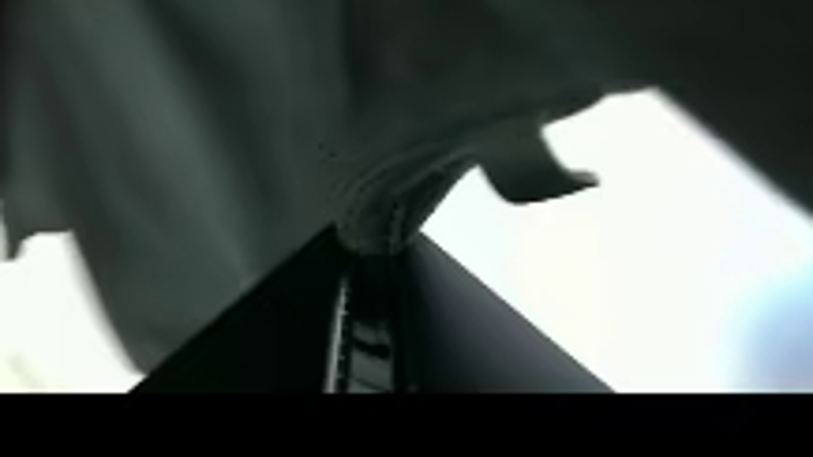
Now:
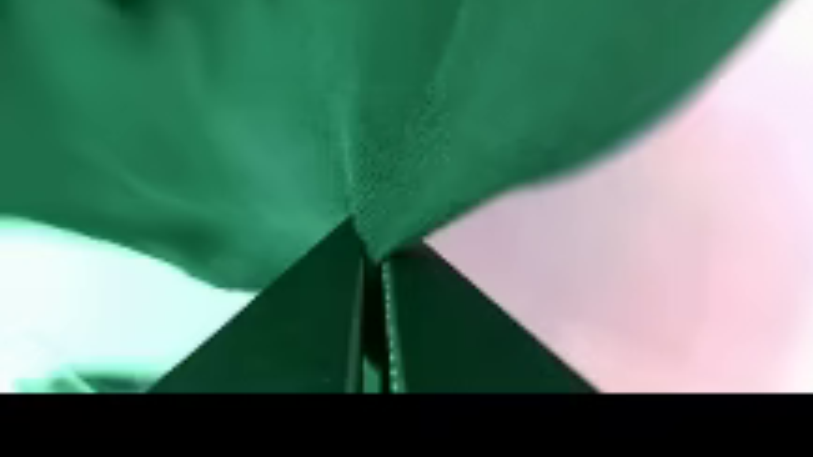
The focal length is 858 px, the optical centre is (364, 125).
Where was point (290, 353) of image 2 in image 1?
on the gripper
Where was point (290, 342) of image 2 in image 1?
on the gripper
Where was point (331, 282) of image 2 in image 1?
on the gripper
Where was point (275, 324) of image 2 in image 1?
on the gripper
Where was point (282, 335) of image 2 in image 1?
on the gripper
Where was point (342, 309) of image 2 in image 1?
on the gripper
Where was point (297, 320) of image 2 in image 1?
on the gripper
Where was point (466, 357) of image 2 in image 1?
on the gripper
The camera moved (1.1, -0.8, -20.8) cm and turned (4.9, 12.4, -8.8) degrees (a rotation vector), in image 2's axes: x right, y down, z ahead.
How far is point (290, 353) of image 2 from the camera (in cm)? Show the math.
In image 1: it moves with the camera, so can't triangulate
Depth by eye ≈ 10.8 cm
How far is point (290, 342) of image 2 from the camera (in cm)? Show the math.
In image 1: it moves with the camera, so can't triangulate
Depth by eye ≈ 11.1 cm
